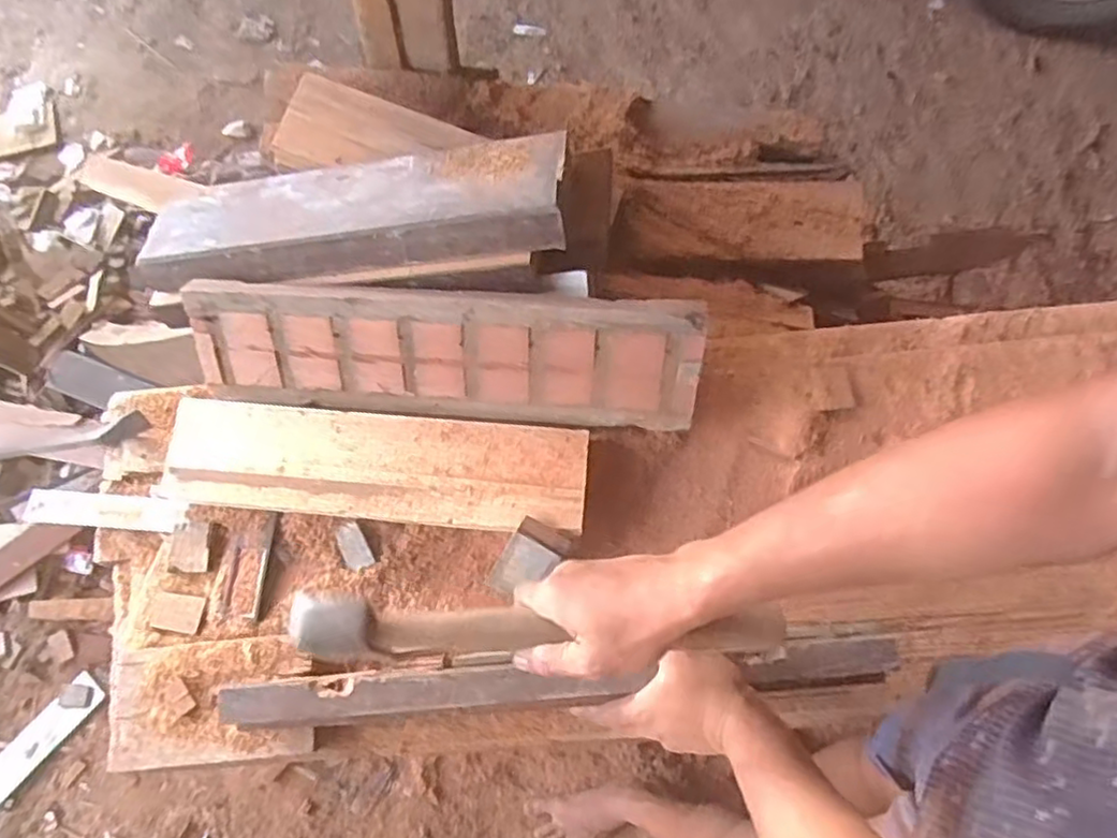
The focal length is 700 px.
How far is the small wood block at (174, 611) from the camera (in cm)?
74.7
